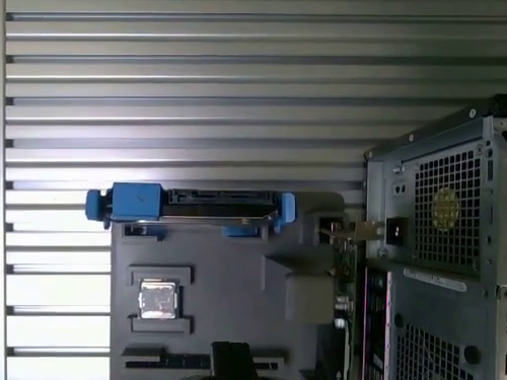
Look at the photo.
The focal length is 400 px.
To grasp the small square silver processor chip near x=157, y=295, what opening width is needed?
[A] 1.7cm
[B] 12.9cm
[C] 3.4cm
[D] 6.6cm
C
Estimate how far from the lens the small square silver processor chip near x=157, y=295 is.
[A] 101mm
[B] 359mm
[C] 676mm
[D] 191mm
B
